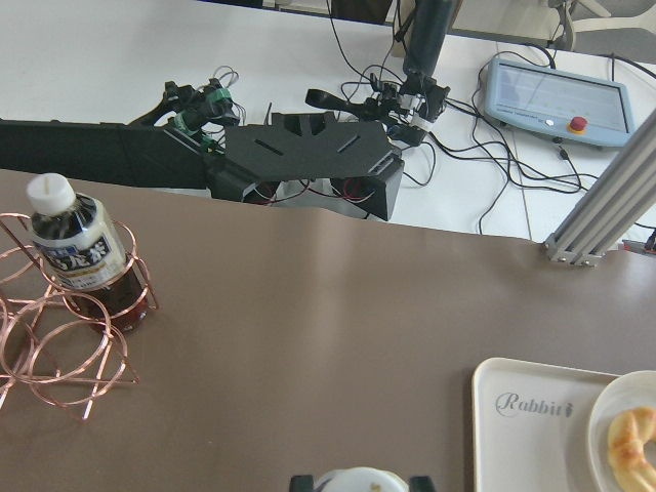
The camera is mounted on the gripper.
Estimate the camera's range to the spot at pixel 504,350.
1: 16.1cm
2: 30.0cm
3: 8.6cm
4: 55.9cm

4

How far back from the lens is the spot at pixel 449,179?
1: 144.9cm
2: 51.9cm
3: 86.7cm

3

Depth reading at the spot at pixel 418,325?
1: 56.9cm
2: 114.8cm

1

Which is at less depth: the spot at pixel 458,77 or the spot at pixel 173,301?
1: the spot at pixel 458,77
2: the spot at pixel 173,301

2

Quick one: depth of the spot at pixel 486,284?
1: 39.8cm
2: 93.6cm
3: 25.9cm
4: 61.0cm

4

